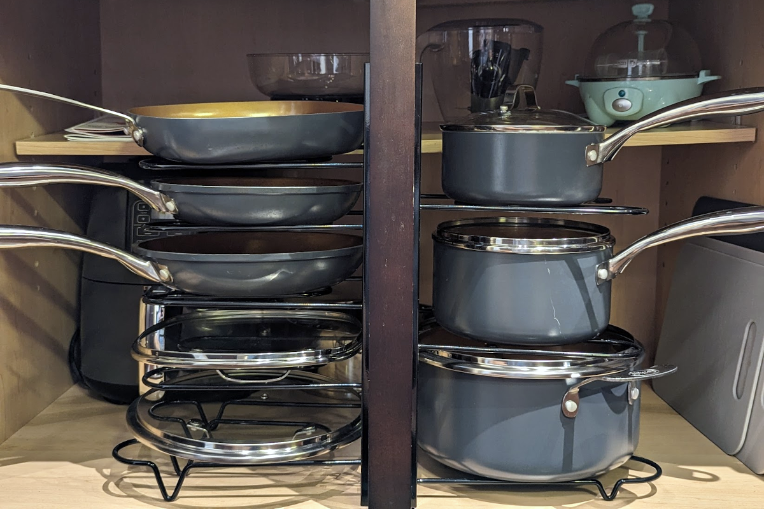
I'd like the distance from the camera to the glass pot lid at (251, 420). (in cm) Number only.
145.6
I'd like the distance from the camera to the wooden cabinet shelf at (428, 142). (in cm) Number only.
145.1
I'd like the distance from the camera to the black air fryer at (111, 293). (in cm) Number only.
159.4
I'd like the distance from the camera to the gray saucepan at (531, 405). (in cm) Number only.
132.8
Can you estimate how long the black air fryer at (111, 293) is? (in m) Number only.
0.308
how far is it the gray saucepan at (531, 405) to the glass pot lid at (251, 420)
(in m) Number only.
0.347
